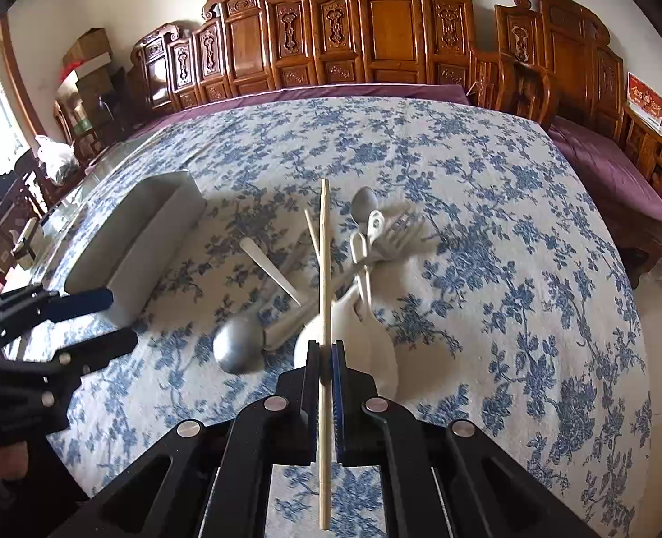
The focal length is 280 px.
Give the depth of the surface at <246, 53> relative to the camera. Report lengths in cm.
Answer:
103.3 cm
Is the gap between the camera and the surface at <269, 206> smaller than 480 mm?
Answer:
yes
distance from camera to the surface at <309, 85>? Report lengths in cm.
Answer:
108.9 cm
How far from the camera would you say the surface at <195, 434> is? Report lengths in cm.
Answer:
6.1 cm
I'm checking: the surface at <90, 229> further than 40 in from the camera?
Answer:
no
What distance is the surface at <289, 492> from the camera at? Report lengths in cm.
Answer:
13.4 cm
